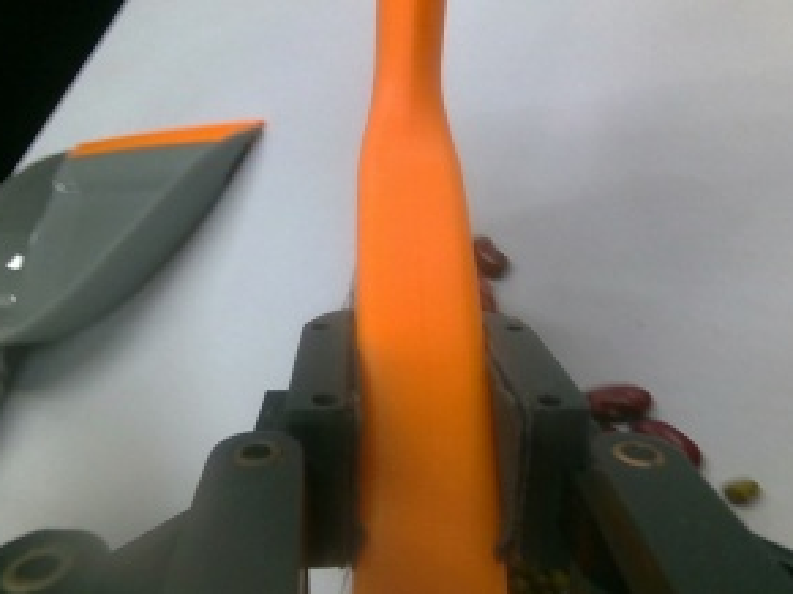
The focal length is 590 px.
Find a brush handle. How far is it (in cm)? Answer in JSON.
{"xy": [418, 205], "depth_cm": 9.6}
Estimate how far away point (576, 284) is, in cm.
15.6
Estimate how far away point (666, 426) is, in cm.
12.8
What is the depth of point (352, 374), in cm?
8.6
